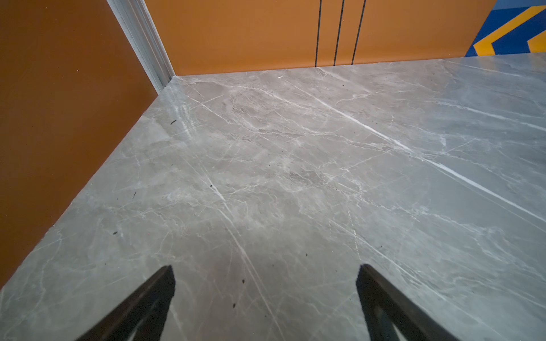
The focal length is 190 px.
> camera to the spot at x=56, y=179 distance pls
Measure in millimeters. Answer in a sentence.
The distance from the camera to the spot at x=56, y=179 is 226 mm.
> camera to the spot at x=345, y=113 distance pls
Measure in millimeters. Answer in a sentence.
The distance from the camera to the spot at x=345, y=113 is 272 mm.
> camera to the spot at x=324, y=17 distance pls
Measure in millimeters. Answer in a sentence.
The distance from the camera to the spot at x=324, y=17 is 343 mm.
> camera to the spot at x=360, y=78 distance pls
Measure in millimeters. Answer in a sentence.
The distance from the camera to the spot at x=360, y=78 is 326 mm.
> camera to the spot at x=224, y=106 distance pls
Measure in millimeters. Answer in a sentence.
The distance from the camera to the spot at x=224, y=106 is 316 mm.
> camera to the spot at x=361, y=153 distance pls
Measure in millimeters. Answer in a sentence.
The distance from the camera to the spot at x=361, y=153 is 223 mm.
